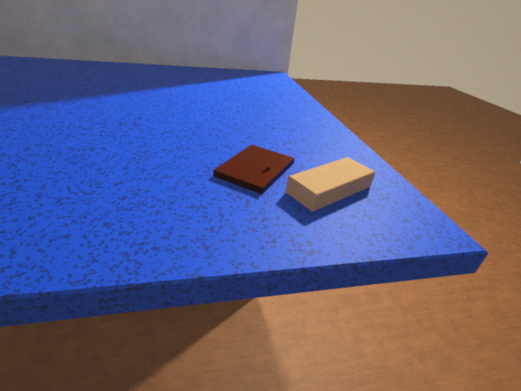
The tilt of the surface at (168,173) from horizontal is 0°.
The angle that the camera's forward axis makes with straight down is 57°.
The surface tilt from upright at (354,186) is 0°.
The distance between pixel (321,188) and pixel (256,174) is 7.5 centimeters.
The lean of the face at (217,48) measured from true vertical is 0°.
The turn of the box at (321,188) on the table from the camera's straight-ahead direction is 49°.
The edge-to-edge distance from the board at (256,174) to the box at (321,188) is 1.9 centimeters.
